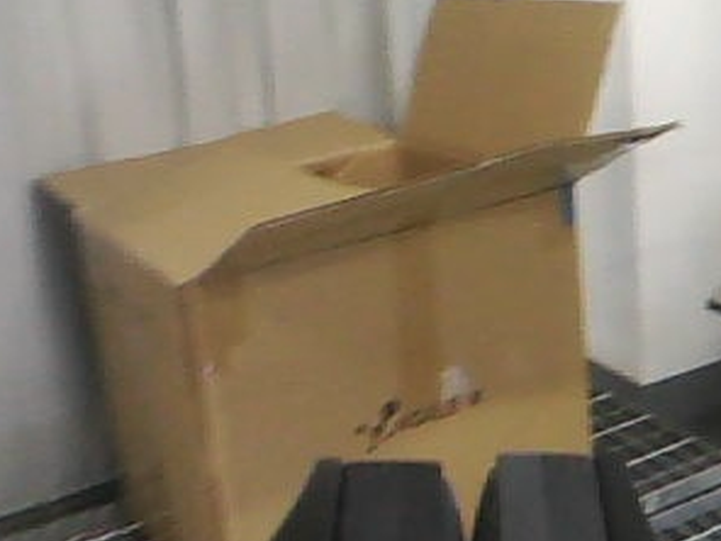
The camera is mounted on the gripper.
Q: Which is the more distant of the spot at <105, 84> and the spot at <278, 291>?
A: spot at <105, 84>
Q: I want the one farther from the camera, the spot at <264, 201> or the spot at <420, 96>.
A: spot at <420, 96>
Q: At what distance from the camera does the spot at <464, 81> appear, in metres? Digits only.
A: 1.7
Q: distance from camera to the spot at <10, 88>, in metres? Digits only.
A: 1.7
Q: What's the camera's distance to the spot at <417, 164>, in metres? Digits only.
A: 1.7
Q: distance from the spot at <105, 84> to the spot at <264, 201>, in metres? Digits only.
A: 0.5
Q: How far is the spot at <464, 81> from the spot at <278, 291>, in metres? Digits only.
A: 0.5
